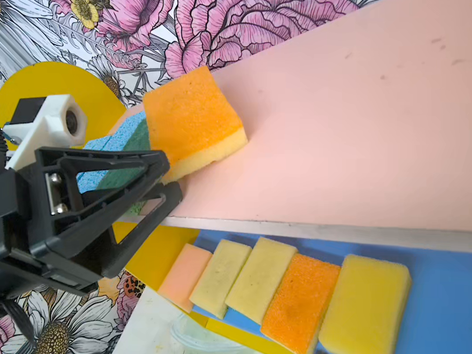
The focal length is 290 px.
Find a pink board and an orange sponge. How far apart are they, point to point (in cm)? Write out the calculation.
Pink board: pixel (445, 129), depth ≈ 13.2 cm
Orange sponge: pixel (296, 312), depth ≈ 37.8 cm
Gap across the image ≈ 16.5 cm
Depth gap = 37.8 − 13.2 = 24.6 cm
Total distance = √(gap across the image² + depth gap²) = √(16.5² + 24.6²) = 29.6 cm
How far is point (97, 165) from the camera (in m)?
0.185
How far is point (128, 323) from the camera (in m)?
0.792
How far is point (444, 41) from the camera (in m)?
0.164
